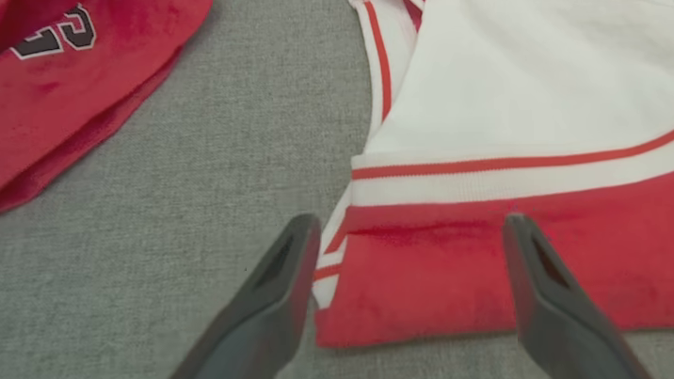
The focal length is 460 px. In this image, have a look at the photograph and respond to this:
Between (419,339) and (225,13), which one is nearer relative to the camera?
(419,339)

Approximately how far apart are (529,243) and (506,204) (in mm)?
54

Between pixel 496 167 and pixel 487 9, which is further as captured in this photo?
pixel 487 9

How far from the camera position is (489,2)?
0.622ft

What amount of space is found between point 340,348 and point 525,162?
0.276ft

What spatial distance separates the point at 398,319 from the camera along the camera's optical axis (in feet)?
0.436

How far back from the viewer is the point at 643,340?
126mm

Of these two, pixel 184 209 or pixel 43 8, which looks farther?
pixel 43 8

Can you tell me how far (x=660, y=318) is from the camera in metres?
0.125

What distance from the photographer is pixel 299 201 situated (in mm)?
164

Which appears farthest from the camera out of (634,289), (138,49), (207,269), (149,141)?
(138,49)

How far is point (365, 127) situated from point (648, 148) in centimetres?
10.1

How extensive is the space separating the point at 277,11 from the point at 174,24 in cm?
4.6

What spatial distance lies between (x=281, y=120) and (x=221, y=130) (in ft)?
0.077

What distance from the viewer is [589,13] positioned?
6.85 inches

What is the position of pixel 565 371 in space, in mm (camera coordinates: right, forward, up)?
(37, 70, -30)

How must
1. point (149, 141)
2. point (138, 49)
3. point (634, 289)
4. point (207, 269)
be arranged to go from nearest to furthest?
point (634, 289) → point (207, 269) → point (149, 141) → point (138, 49)

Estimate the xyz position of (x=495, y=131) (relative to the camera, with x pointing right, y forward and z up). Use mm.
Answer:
(56, 159, 21)

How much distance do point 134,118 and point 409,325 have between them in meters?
0.138

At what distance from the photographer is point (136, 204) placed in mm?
172

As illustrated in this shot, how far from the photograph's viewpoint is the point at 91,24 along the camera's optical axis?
213 millimetres

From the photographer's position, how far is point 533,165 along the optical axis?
0.146 metres

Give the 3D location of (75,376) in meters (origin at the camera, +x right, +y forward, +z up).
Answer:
(-0.077, 0.144, -0.056)
